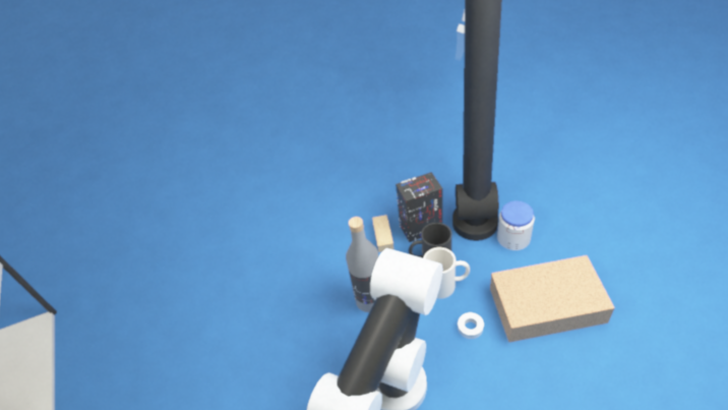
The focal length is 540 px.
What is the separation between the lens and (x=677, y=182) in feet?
4.970

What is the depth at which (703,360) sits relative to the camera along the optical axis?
114.8 cm

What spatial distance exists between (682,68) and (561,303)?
119.6 centimetres

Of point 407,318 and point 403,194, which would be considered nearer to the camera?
point 407,318

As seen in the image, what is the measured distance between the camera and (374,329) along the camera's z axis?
1.020 metres

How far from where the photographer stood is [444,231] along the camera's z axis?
4.539 ft

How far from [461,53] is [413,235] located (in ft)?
1.784

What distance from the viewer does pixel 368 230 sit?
1.528 metres

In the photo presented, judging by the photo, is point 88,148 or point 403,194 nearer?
point 403,194

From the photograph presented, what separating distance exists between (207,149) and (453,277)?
100.0cm

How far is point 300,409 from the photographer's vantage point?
119.1 cm

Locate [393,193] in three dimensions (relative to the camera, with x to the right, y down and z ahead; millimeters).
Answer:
(92, -33, 1616)

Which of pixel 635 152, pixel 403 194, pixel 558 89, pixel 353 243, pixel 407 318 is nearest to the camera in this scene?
pixel 407 318

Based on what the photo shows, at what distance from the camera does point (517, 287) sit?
126.0 centimetres

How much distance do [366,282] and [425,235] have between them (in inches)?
9.20

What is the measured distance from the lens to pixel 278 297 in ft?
4.615

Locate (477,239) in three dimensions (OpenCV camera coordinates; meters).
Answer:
(0.310, 0.095, 1.446)
